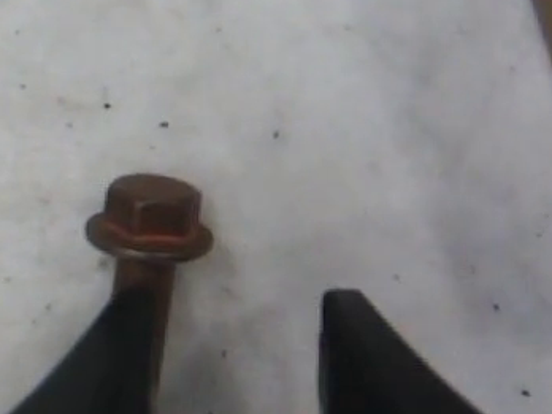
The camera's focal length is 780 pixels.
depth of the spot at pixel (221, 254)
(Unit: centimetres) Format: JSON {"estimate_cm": 13.7}
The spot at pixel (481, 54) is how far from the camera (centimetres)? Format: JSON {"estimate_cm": 13.6}
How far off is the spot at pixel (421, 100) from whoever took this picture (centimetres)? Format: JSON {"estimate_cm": 13.6}
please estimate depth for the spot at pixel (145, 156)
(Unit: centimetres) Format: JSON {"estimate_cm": 13.0}
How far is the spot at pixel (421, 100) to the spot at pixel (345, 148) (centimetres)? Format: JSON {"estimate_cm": 1.6}
